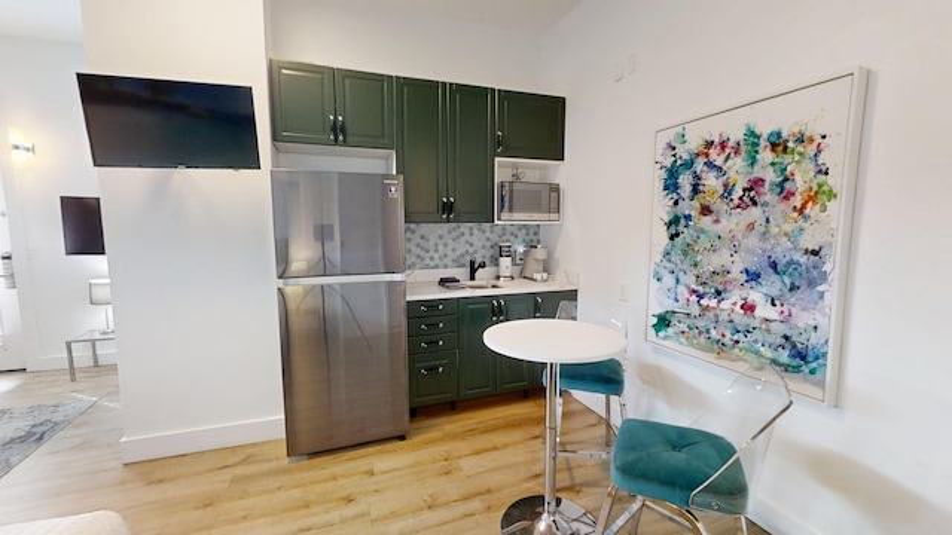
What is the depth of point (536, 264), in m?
3.40
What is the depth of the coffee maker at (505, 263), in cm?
337.7
